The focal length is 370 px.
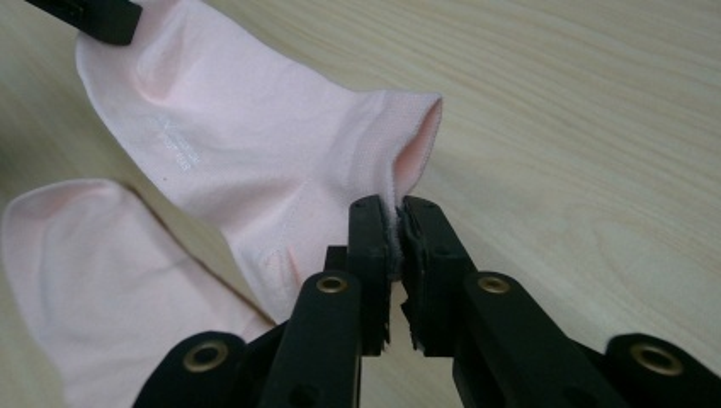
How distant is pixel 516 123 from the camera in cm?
19.6

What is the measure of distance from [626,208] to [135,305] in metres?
0.236

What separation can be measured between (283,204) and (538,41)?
19.0cm

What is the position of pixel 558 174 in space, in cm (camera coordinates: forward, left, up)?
(18.0, -9.7, 1.4)

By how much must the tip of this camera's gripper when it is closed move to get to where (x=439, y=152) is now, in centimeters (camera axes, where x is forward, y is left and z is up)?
(8.3, -3.3, 3.4)

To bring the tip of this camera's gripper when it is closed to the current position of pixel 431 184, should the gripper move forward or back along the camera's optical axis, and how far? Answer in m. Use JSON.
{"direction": "forward", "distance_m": 0.076}

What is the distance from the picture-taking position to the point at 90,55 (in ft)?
0.542

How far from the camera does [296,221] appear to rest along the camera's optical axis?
110 mm

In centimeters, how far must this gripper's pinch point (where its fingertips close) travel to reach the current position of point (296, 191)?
3.1

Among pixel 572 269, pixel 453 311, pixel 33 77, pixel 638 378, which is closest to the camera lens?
pixel 638 378

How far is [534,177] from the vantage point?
0.182 m

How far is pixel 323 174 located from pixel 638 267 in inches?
5.59

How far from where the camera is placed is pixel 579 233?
0.167 meters

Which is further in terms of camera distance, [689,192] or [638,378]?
[689,192]

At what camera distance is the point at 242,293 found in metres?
0.178

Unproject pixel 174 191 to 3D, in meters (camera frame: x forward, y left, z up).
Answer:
(0.127, 0.064, 0.004)

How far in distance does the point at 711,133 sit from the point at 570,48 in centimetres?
8.1

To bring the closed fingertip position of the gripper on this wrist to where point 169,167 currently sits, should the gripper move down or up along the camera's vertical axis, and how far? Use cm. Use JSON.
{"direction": "up", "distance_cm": 2.0}

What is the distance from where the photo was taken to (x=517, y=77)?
0.209 m

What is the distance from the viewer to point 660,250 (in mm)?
159

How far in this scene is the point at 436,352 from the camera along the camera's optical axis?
0.076 meters

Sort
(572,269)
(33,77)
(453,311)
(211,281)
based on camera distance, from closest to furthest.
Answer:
(453,311) < (572,269) < (211,281) < (33,77)

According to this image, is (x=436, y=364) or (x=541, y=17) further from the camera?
(x=541, y=17)

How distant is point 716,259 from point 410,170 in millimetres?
147

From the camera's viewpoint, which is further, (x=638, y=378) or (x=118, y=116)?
(x=118, y=116)

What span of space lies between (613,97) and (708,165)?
0.053 meters

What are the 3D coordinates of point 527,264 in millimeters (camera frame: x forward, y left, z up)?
(165, -75, -27)
